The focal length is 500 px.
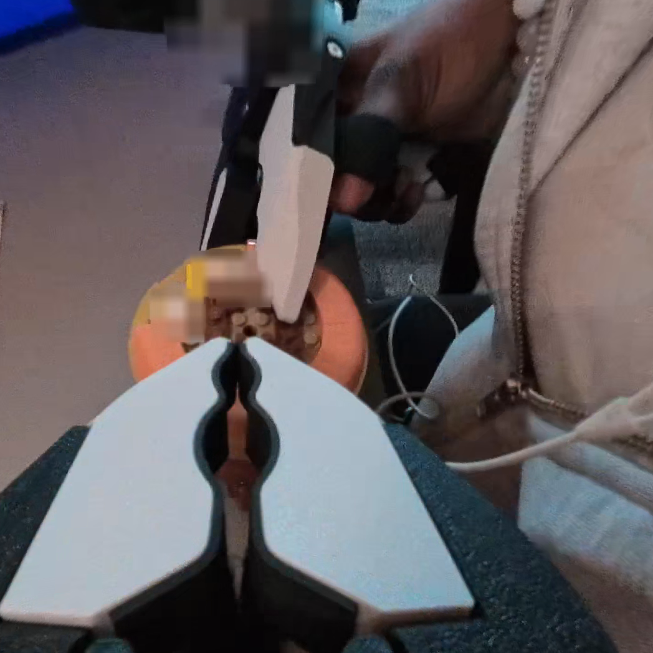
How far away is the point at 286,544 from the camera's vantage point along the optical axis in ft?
0.229

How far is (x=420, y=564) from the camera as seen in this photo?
0.070 m

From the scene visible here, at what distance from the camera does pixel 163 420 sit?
92 mm

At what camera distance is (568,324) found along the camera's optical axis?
166 millimetres

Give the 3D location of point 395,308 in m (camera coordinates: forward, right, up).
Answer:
(0.383, 0.044, 0.010)

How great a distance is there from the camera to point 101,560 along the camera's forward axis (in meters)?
0.063

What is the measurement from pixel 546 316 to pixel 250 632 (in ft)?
0.500

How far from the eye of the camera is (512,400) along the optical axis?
0.190 meters

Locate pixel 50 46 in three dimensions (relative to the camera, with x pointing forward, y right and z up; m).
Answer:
(0.333, -0.190, 0.187)

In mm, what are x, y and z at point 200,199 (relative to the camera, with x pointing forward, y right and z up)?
(287, -75, 70)

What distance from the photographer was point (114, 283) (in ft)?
0.811

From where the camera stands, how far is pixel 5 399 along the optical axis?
0.666ft

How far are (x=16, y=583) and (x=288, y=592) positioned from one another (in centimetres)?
3.7

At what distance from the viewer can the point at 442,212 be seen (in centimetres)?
130.6
